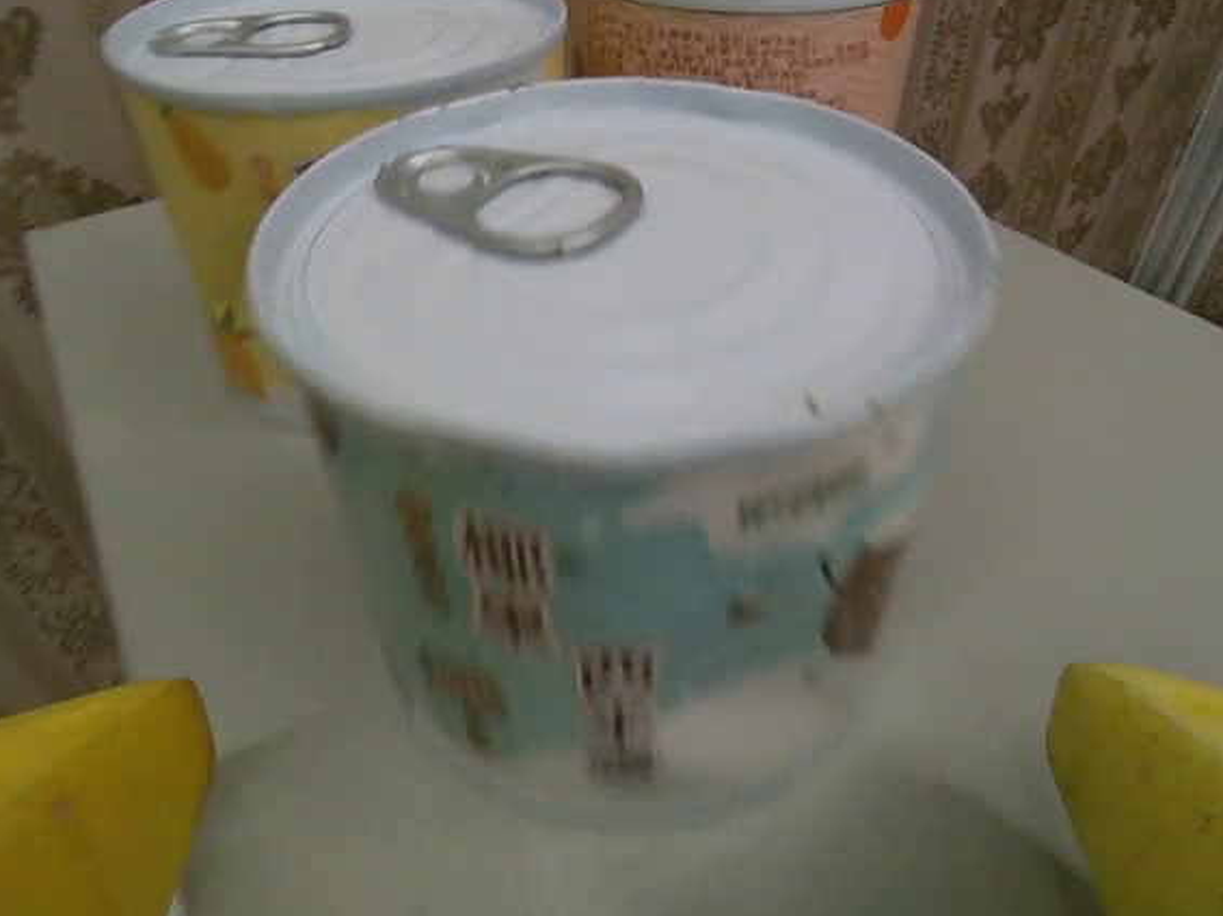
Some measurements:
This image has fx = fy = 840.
To push the yellow can at [327, 102] off the nearer of the photo's left and right edges, which side of it do I poke, left or right? Right.
A horizontal line sweeps up the photo from the bottom edge. Which of the teal can at [627, 472] or the yellow can at [327, 102] does it touch first? The teal can.
Supposing the image were spun a quarter turn twice, would the yellow can at [327, 102] lie to the right or left of the teal can at [627, 472]? Right.
Printing this photo line by line beginning at the top, would the teal can at [627, 472] start printing earlier than the yellow can at [327, 102]? No.
